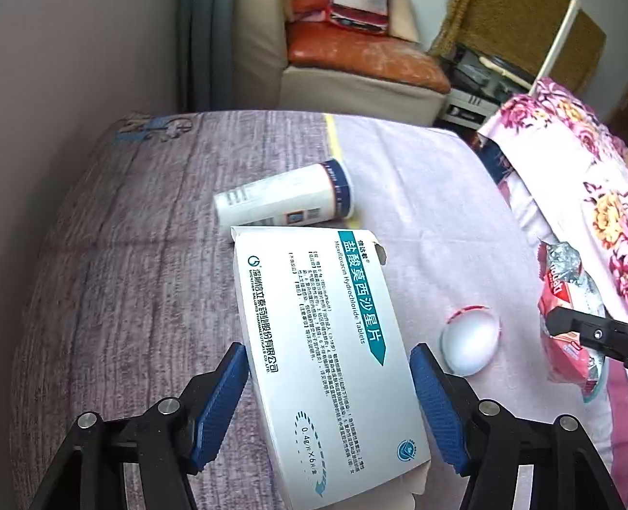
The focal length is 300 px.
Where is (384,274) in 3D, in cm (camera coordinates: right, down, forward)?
(6.2, 1.7, 25.5)

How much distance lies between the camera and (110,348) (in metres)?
0.181

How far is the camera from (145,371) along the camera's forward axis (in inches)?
7.08

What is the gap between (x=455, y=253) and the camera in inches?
11.17

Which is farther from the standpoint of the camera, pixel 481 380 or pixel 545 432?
pixel 481 380

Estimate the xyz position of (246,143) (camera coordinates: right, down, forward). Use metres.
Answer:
(-0.081, -0.134, 0.333)

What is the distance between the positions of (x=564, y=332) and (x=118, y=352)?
0.989 ft

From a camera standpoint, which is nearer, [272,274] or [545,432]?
[545,432]

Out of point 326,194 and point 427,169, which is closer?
point 326,194

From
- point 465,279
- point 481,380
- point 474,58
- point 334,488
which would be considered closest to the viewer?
point 334,488

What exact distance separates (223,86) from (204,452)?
1045 mm

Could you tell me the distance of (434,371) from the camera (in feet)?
0.296

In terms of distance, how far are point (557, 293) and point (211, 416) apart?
0.610 ft

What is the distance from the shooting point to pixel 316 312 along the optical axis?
10.6 centimetres

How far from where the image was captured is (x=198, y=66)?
78.0 centimetres

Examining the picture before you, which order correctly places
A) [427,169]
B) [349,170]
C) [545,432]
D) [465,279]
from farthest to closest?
[427,169] > [349,170] > [465,279] > [545,432]

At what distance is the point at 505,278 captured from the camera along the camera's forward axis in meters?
0.279

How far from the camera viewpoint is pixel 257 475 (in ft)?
0.501

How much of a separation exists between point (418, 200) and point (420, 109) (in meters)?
0.925

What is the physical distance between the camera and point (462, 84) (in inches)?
50.40

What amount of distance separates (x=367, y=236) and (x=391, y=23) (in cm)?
141.9

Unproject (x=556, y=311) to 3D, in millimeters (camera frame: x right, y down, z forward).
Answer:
(142, 31, 130)

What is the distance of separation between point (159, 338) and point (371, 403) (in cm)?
17.0
